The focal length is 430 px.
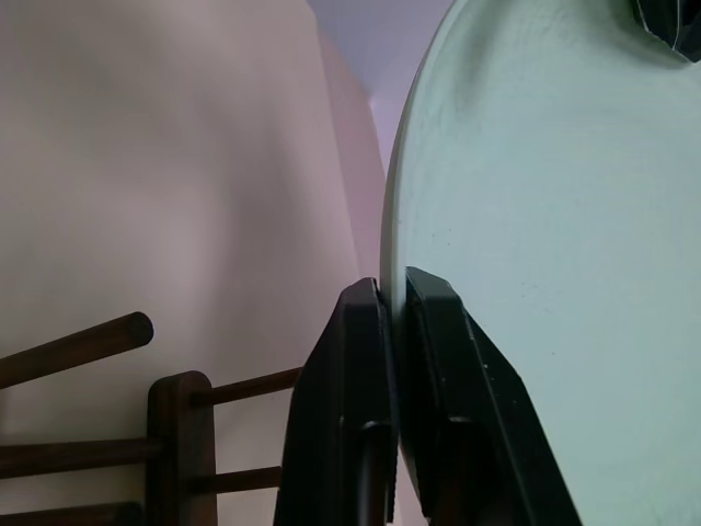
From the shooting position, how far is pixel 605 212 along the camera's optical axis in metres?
0.135

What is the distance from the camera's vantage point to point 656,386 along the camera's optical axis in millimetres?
135

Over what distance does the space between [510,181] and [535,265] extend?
0.025 meters

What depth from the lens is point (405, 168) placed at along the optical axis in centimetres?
8.4

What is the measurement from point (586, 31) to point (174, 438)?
0.678 ft

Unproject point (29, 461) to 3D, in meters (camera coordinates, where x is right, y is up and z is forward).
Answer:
(-0.095, -0.060, 0.128)

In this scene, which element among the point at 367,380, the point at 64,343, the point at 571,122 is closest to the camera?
the point at 367,380

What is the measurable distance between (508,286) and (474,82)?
0.181ft

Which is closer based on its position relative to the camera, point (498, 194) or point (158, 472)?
point (498, 194)

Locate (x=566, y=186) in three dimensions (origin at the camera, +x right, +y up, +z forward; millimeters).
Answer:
(67, 23, 130)

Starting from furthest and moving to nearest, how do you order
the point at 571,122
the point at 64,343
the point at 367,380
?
the point at 571,122 > the point at 64,343 > the point at 367,380

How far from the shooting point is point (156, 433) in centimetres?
17.8

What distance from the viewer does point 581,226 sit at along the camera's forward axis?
0.131 m

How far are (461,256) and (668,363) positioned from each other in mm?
85

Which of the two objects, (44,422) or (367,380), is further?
(44,422)

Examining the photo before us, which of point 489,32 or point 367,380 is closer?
point 367,380

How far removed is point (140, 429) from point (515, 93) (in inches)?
7.33

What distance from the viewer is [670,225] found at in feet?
0.477

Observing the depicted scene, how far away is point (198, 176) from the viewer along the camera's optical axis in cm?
25.6

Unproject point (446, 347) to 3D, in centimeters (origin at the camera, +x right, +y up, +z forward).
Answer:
(1.6, -1.3, 6.8)

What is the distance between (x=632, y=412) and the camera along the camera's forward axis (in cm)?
13.2

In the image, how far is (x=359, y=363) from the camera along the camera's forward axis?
6.6 centimetres

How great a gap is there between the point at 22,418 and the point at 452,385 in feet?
0.465
